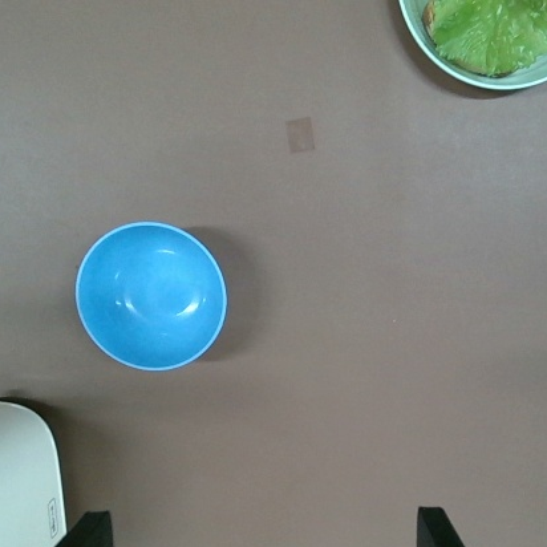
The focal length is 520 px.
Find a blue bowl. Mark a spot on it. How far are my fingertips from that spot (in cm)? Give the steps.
Where the fingertips would meet: pixel (268, 518), depth ~ 16.4 cm
Blue bowl: pixel (150, 291), depth ~ 50.2 cm
Forward = object depth - fingertip depth = 50.2 - 16.4 = 33.8 cm
Right of the fingertips ~ -13.6 cm
Down from the fingertips ~ -9.4 cm
Total distance = sqrt(forward**2 + right**2 + down**2) = sqrt(33.8**2 + (-13.6)**2 + (-9.4)**2) = 37.6 cm
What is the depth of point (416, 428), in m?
0.544
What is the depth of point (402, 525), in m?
0.569
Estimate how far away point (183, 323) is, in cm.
50.1
